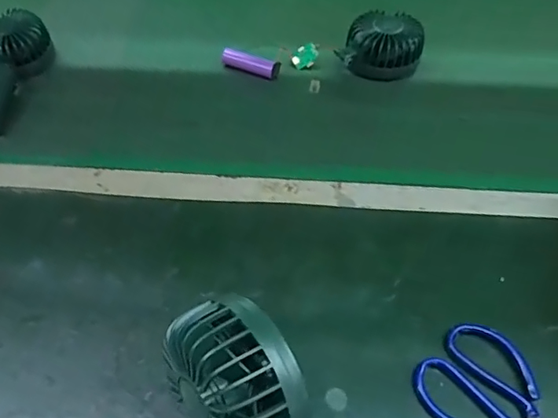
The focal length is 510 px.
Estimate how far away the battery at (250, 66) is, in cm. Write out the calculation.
Endpoints: (221, 54), (278, 72)
Physical span ≈ 7.0 cm
Apparent span = √((278 - 221)² + (72 - 54)²) = 60 px
Distance from the camera = focal length × physical span / apparent span = 510 × 7.0 / 60 = 59.5 cm
